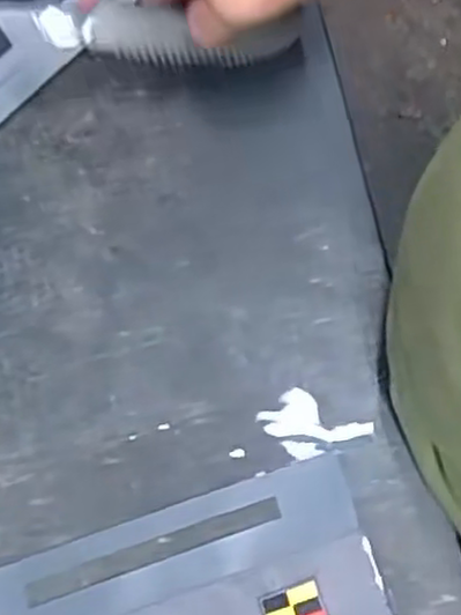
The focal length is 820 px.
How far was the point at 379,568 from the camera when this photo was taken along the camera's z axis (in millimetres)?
427

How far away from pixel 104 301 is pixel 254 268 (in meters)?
0.089

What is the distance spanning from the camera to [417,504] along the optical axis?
1.432 ft

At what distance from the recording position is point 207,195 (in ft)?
1.632

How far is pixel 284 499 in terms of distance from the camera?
0.445m

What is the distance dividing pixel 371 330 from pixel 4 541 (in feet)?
0.770

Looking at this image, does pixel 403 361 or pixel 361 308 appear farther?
pixel 361 308

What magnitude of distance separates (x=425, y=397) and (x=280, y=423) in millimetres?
119

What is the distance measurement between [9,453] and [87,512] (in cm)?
5.6

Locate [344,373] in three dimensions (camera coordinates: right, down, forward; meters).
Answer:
(0.066, 0.038, 0.463)

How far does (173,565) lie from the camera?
44.1cm

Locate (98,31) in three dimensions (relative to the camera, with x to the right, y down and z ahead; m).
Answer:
(-0.070, -0.148, 0.463)

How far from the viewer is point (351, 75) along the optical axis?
4.800ft

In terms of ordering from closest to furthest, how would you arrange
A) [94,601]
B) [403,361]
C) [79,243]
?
[403,361] → [94,601] → [79,243]

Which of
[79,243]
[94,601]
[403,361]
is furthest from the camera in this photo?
[79,243]

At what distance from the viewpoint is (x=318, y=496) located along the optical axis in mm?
443

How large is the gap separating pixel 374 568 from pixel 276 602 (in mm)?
56

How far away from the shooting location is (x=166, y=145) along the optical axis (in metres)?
0.505

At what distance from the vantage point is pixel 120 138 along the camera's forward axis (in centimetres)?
50.9

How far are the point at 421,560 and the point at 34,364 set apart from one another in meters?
0.243

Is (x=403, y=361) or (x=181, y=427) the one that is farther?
(x=181, y=427)

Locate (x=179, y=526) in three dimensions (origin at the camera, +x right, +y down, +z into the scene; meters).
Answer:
(-0.027, 0.120, 0.446)
